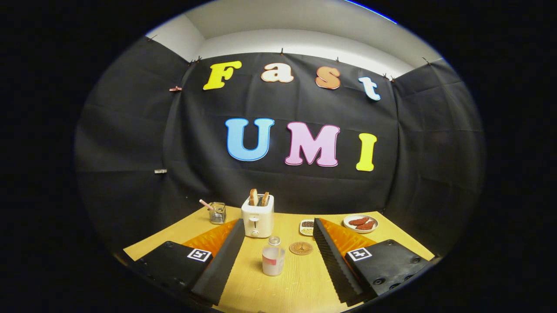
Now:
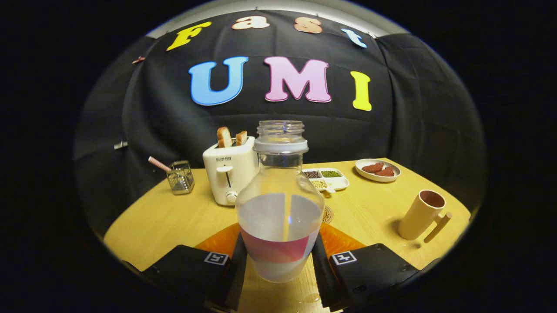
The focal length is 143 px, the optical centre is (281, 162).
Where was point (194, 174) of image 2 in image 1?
[227, 211]
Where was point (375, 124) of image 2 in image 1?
[376, 181]
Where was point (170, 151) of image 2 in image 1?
[206, 188]
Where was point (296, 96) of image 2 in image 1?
[309, 162]
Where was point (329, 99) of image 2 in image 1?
[335, 163]
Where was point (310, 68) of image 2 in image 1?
[324, 135]
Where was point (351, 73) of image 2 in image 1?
[360, 135]
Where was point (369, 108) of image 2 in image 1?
[370, 169]
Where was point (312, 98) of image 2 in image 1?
[322, 163]
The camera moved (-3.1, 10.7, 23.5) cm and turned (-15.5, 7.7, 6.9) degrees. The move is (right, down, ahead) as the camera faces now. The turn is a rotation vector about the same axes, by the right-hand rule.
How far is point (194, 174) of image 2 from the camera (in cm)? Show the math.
Same point in image 1: (227, 211)
Lens distortion: too large to triangulate
Depth: about 56.7 cm
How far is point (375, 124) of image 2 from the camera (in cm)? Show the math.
Same point in image 1: (376, 181)
Lens distortion: too large to triangulate
Depth: about 74.3 cm
